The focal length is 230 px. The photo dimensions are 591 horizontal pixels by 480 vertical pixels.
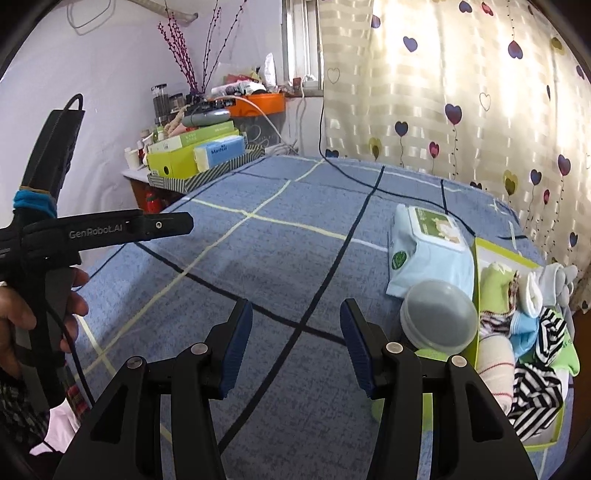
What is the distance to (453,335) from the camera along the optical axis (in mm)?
129

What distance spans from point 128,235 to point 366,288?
229 mm

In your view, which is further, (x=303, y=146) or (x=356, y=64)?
(x=303, y=146)

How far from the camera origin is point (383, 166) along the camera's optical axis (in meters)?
0.55

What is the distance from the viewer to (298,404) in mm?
148

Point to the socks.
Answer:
(535, 384)

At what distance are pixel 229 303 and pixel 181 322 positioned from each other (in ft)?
0.19

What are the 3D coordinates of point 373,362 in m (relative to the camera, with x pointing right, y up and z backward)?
(0.028, -0.041, -0.070)

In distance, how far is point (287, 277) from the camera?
0.26 metres

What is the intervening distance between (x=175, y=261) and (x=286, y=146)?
66.8 cm

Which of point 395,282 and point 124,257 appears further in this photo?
point 124,257

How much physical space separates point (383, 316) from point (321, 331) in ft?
0.21

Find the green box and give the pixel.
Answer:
(517, 258)

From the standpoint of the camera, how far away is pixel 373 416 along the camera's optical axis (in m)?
0.13

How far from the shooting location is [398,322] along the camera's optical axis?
204 millimetres

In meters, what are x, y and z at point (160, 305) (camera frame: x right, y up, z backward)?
(-0.156, -0.067, -0.228)

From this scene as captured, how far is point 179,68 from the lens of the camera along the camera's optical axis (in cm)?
82.2

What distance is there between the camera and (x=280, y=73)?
27.54 inches

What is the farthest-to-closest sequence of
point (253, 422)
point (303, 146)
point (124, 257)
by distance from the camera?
1. point (303, 146)
2. point (124, 257)
3. point (253, 422)
